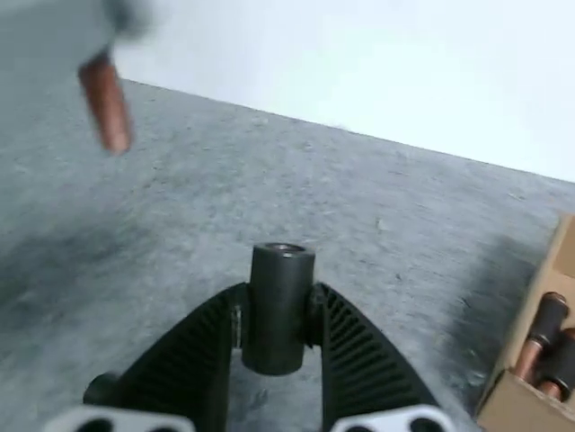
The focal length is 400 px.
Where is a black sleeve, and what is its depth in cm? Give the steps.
Pixel: (276, 304)
Edges: (248, 305), (306, 313)
Span in the image = √((306 − 248)² + (313 − 305)²) = 59 px
True span ≈ 1.7 cm
Depth = focal length × true span ÷ span in the image = 400 × 1.7 ÷ 59 = 11.5 cm
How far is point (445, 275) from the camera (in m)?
0.294
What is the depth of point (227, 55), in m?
0.509
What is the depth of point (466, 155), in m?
0.440
